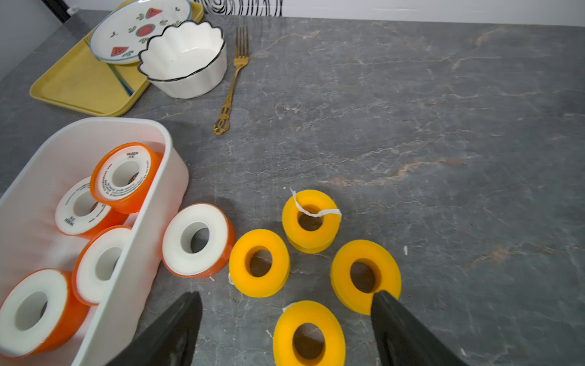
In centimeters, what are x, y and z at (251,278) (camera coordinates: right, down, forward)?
(-3.8, 8.2, 19.4)

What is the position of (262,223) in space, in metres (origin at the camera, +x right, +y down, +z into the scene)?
(-0.035, 0.043, 0.241)

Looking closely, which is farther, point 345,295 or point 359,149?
point 359,149

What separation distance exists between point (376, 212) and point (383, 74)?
0.212m

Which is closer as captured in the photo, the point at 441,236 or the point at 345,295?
the point at 345,295

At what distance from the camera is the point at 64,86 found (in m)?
0.374

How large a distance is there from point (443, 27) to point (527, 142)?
8.98 inches

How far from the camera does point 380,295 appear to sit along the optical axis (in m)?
0.090

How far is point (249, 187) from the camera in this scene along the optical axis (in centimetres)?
26.2

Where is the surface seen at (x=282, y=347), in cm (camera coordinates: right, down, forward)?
(-0.9, 12.3, 16.9)

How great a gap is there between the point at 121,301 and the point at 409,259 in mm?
267

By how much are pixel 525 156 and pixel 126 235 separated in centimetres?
45.7

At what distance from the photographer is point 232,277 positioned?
0.195 m

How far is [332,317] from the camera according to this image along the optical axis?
17.5cm

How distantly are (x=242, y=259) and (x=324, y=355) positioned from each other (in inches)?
3.92

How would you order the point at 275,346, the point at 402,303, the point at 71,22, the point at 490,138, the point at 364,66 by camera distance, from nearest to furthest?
the point at 275,346 → the point at 402,303 → the point at 490,138 → the point at 364,66 → the point at 71,22

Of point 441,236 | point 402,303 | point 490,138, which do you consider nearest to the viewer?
point 402,303

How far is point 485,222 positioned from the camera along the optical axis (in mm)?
225

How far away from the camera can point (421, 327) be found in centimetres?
7.2

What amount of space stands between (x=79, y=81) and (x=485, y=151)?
2.160ft

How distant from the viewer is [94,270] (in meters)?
0.204

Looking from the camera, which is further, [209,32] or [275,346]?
[209,32]

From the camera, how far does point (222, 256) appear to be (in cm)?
20.5
